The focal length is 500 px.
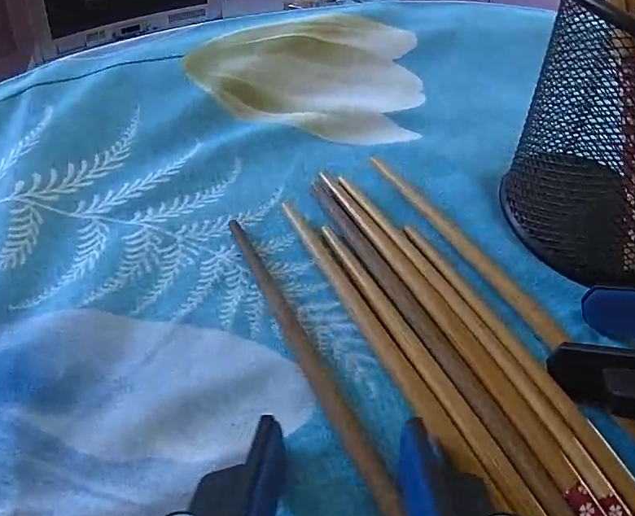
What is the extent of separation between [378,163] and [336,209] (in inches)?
1.39

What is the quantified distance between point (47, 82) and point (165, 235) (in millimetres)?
139

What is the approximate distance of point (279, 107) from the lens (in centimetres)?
23.2

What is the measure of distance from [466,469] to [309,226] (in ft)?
0.326

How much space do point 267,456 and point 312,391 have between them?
0.116 feet

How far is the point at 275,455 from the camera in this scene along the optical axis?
0.108 metres

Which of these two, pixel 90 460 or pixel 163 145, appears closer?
pixel 90 460

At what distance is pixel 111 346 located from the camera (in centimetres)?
14.2

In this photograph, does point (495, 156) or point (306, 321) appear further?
point (495, 156)

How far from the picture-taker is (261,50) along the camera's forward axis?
0.831ft

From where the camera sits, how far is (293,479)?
0.118m

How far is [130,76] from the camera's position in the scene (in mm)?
236

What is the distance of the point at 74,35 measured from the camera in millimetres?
1988

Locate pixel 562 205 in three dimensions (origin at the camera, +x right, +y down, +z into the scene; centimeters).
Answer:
(8.6, -2.0, 16.2)

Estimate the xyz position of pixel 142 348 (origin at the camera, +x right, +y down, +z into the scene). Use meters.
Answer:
(-0.053, 0.026, 0.142)

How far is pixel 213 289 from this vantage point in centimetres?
15.9

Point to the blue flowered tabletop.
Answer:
(48,238)

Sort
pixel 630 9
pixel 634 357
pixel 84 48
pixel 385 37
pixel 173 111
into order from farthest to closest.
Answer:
pixel 84 48 → pixel 385 37 → pixel 173 111 → pixel 630 9 → pixel 634 357
